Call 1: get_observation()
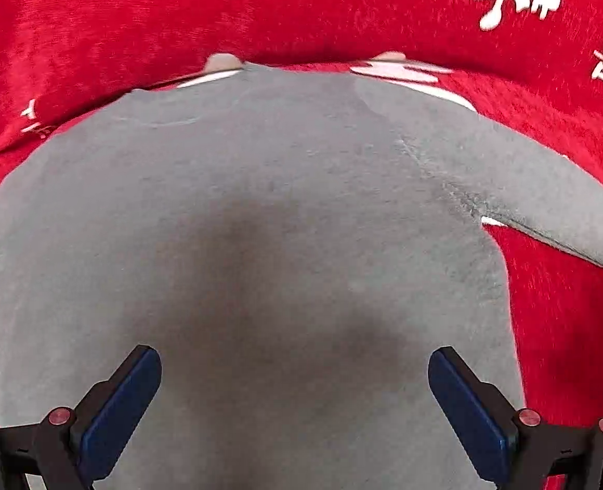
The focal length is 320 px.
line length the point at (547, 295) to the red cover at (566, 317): 0.023 metres
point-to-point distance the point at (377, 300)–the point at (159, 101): 0.275 metres
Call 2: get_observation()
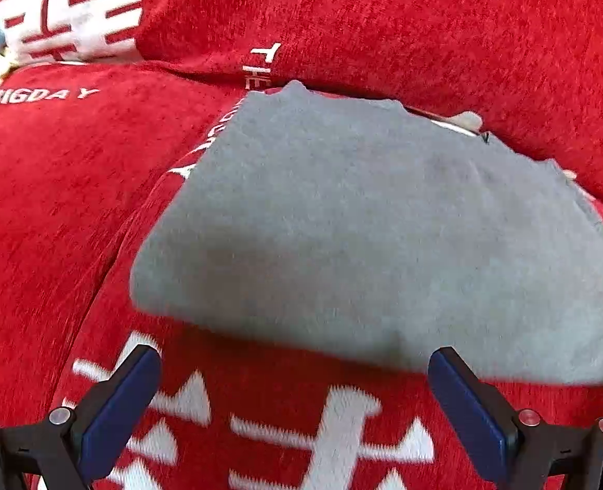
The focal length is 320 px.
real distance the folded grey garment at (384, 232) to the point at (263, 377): 0.098 metres
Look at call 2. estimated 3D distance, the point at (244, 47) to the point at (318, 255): 0.290 metres
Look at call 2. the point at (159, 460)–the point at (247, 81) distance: 0.380 metres
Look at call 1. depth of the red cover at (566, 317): 0.156 metres
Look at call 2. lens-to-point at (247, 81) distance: 0.349 metres
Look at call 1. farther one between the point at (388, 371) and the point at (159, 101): the point at (159, 101)
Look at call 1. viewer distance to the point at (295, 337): 0.150 metres
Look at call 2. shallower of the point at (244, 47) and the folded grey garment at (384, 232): the folded grey garment at (384, 232)
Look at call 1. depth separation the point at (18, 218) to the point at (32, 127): 0.096 metres
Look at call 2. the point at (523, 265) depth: 0.170 metres
